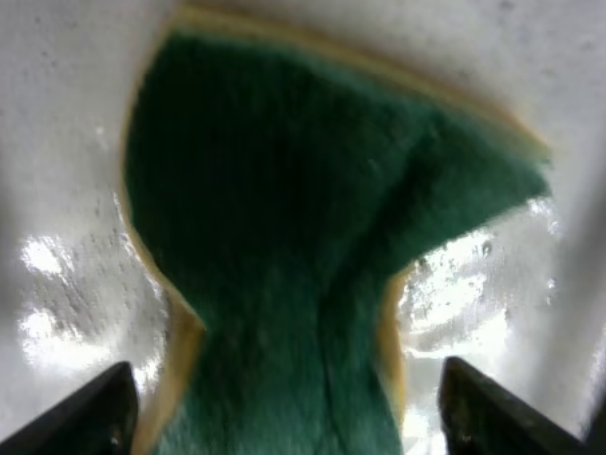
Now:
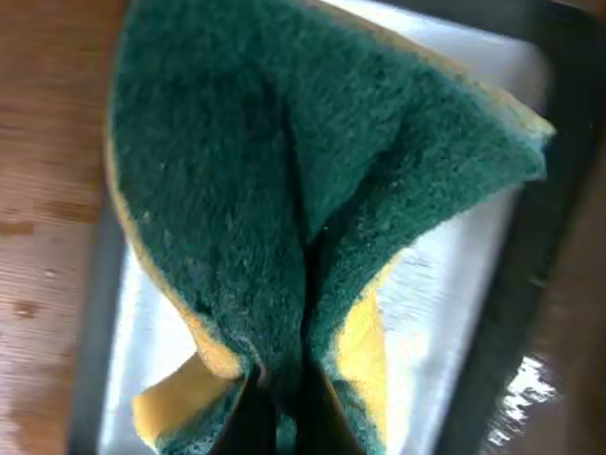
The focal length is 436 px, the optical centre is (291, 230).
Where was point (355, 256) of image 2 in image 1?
moved
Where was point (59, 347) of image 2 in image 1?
out of view
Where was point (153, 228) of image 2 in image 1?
moved
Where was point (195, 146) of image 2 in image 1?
moved
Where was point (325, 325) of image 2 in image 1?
moved
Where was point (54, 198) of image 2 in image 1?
out of view
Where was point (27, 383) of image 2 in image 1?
out of view
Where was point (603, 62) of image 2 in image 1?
out of view
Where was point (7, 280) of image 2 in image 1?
out of view
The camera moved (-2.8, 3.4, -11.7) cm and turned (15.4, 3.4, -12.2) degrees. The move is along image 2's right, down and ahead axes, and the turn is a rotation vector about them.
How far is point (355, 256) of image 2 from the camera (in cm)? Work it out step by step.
In image 1: it moved, so can't triangulate
Estimated depth ≈ 9.2 cm
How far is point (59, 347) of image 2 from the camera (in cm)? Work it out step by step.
In image 1: out of view, so can't triangulate
Estimated depth ≈ 22.0 cm
